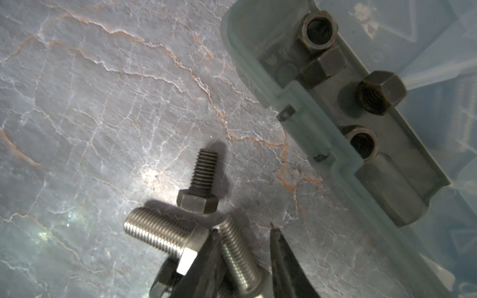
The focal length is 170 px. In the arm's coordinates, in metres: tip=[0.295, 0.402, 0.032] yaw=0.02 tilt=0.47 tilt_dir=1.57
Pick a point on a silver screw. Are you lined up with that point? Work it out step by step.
Silver screw: at (239, 258)
Going straight down, the gripper lands at: (243, 230)
Error right in the image ≈ -0.003 m
Error up in the image ≈ -0.012 m
Image right, in the arm's axes = (cos(yaw), sin(yaw)) = (cos(0.02), sin(0.02)) = (1.000, 0.020)
Image up, in the arm's axes = (-sin(yaw), cos(yaw)) = (-0.020, 1.000)
Move = error right * image right + error up * image up = -0.003 * (1.000, 0.020) + (-0.012) * (-0.020, 1.000) = (-0.003, -0.012) m
New position = tip + move = (0.295, 0.402) + (-0.003, -0.012) = (0.292, 0.390) m
Distance to move = sqrt((-0.003)^2 + (-0.012)^2) = 0.012 m
Lined up (within 0.02 m)? 0.012 < 0.02, so yes
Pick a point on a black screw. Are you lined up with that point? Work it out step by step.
Black screw: at (163, 280)
Going straight down, the gripper lands at: (243, 230)
Error right in the image ≈ -0.047 m
Error up in the image ≈ -0.024 m
Image right, in the arm's axes = (cos(yaw), sin(yaw)) = (cos(0.02), sin(0.02)) = (1.000, 0.020)
Image up, in the arm's axes = (-sin(yaw), cos(yaw)) = (-0.020, 1.000)
Move = error right * image right + error up * image up = -0.047 * (1.000, 0.020) + (-0.024) * (-0.020, 1.000) = (-0.047, -0.025) m
New position = tip + move = (0.295, 0.402) + (-0.047, -0.025) = (0.248, 0.377) m
Distance to move = sqrt((-0.047)^2 + (-0.025)^2) = 0.053 m
Lined up (within 0.02 m)? 0.053 >= 0.02, so no
